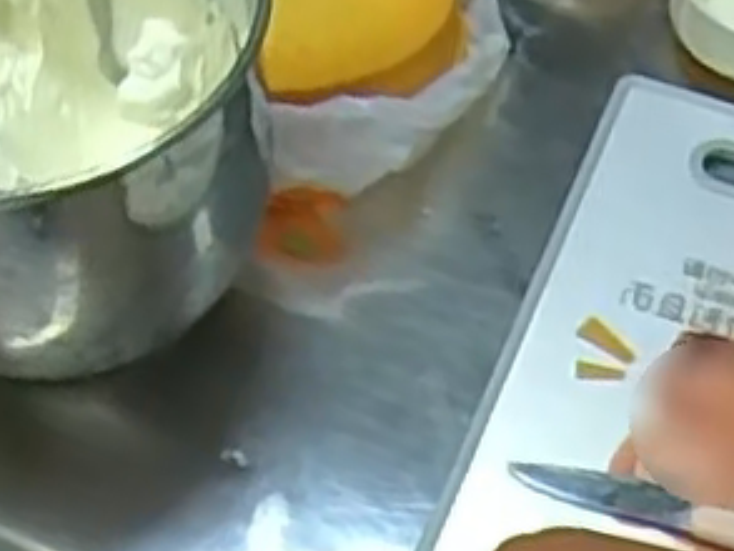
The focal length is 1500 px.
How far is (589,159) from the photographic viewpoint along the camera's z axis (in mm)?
860

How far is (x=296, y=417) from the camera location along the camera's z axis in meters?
0.779

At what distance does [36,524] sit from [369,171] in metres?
0.278

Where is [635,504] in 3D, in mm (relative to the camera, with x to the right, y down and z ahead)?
(133, 114, 735)

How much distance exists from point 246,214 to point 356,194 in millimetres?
104

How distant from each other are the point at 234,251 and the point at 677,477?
0.246m

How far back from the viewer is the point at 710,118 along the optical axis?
881 millimetres

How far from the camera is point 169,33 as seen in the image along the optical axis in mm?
752

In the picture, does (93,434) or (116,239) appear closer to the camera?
(116,239)

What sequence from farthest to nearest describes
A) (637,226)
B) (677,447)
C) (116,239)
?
(637,226)
(677,447)
(116,239)

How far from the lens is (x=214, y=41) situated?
774 millimetres

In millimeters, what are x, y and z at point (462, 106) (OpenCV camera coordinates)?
(54, -97, 855)

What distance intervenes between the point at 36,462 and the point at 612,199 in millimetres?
351

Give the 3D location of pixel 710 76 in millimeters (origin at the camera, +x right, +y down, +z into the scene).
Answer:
(205, -119, 888)

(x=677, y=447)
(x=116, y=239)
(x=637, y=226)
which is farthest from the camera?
(x=637, y=226)

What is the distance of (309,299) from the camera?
2.888ft

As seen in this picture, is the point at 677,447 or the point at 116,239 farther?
the point at 677,447

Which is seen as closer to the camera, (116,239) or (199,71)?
(116,239)

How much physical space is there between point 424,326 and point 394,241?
6.9 centimetres

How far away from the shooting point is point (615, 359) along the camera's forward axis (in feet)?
2.586

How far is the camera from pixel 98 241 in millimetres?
651

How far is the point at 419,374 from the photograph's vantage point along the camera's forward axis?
788 millimetres

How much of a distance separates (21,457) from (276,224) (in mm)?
191
